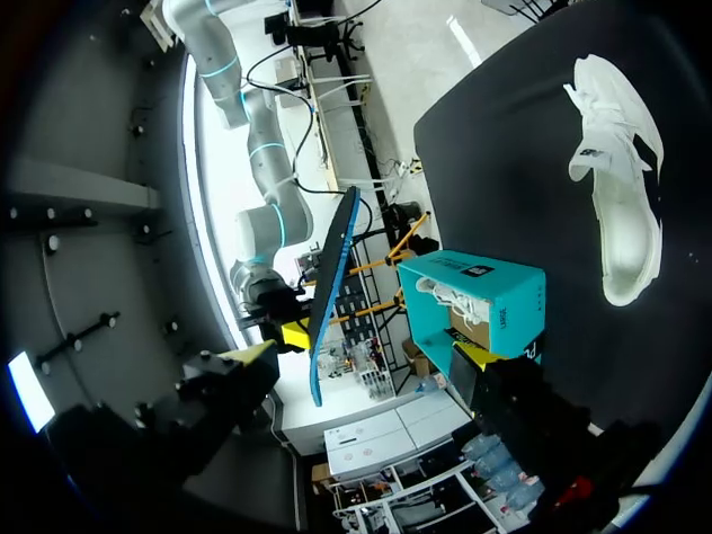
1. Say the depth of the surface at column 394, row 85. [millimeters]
1829 mm
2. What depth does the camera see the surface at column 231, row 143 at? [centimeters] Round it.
269 cm
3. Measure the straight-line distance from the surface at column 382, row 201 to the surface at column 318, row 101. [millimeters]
1603 mm
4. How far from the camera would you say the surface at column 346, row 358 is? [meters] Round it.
3.45 m
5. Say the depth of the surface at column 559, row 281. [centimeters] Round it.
30 cm
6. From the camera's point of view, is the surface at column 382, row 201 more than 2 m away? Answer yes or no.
yes
